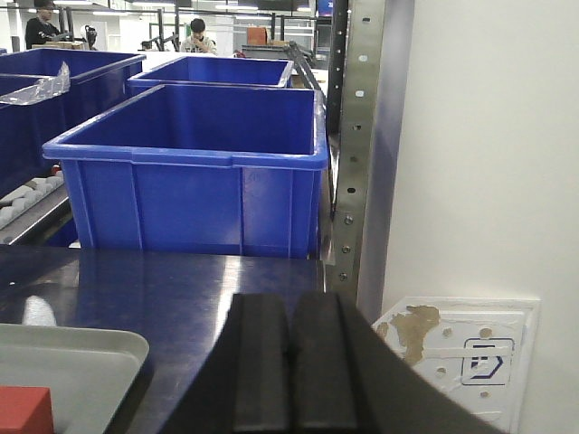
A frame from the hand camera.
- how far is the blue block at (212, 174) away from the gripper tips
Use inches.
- 17 inches
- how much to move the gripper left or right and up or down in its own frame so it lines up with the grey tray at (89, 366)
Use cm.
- 15 centimetres to the left, 17 centimetres down
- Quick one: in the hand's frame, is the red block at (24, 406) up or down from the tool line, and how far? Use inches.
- 5 inches down
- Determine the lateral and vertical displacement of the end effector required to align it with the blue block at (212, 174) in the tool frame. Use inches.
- 3 inches to the left, 4 inches down
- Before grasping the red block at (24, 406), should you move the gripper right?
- No
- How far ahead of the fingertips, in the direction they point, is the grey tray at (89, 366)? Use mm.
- 177 millimetres
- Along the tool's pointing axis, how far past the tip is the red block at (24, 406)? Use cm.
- 10 centimetres
